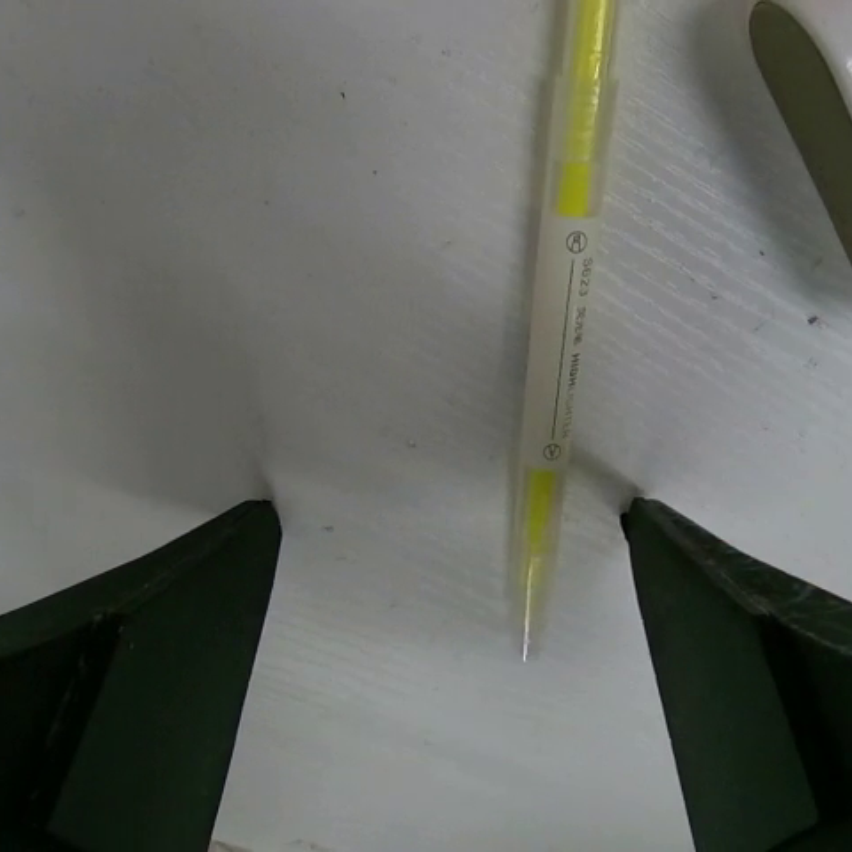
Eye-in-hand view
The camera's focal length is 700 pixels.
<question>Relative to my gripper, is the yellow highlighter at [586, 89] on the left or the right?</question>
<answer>Easy: right.</answer>
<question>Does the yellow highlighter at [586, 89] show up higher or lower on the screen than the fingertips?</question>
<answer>In the 2D image, the yellow highlighter at [586, 89] appears higher than the fingertips.</answer>
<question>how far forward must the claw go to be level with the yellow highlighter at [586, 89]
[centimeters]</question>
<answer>Roughly 3.0 centimeters.</answer>
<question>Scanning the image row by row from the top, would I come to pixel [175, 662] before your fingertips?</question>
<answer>No.</answer>
